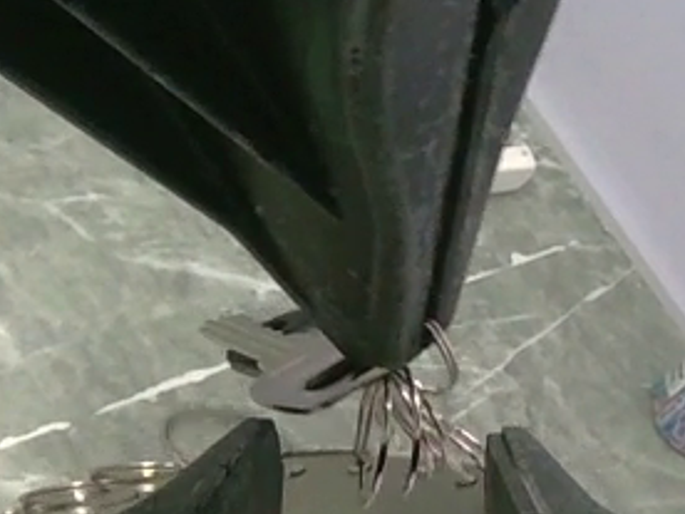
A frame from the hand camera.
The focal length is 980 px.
Question: What's the depth to the spot at <376, 177>?
(a) 4.9 cm (b) 9.6 cm (c) 3.5 cm (d) 6.8 cm
Answer: (b)

Question: I wonder if the spot at <184, 388> is further away from the camera than the spot at <100, 8>.
(a) Yes (b) No
Answer: (a)

Question: How much more distant from the viewpoint is the spot at <189, 214> than the spot at <256, 177>?
(a) 11.4 cm (b) 21.1 cm (c) 39.4 cm (d) 73.3 cm
Answer: (c)

Question: In terms of distance from the camera, by what margin does the spot at <261, 239> exceed the spot at <259, 63>?
Answer: 2.7 cm

Question: Between the spot at <256, 177> and the spot at <376, 177>, what's the distance?
(a) 1.5 cm (b) 3.1 cm (c) 6.4 cm
Answer: (b)

Question: In the actual world, the spot at <100, 8> is how far from the spot at <259, 63>?
Answer: 1.6 cm

Question: Give the 3D distance separating the spot at <189, 214> and the spot at <261, 239>.
(a) 14.1 cm (b) 23.5 cm (c) 8.5 cm (d) 39.2 cm
Answer: (d)

